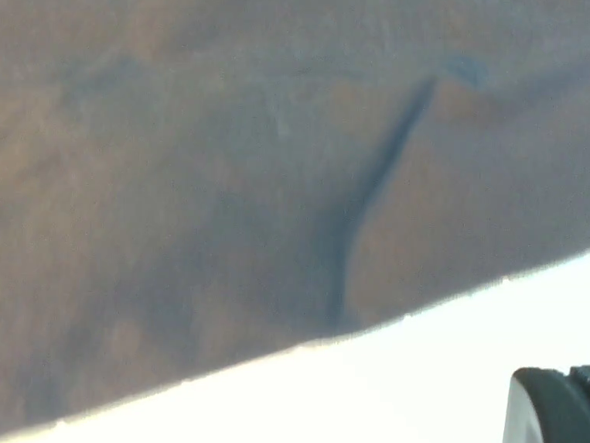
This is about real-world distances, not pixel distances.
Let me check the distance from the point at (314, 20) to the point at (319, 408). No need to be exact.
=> about 7 inches
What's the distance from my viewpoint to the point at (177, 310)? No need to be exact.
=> about 11 inches
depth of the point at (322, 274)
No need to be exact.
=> about 11 inches
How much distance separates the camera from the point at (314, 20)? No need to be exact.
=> about 12 inches
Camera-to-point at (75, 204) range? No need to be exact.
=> about 11 inches
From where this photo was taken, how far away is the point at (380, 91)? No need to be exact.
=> about 12 inches
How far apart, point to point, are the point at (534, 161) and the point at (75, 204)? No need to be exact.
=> about 8 inches
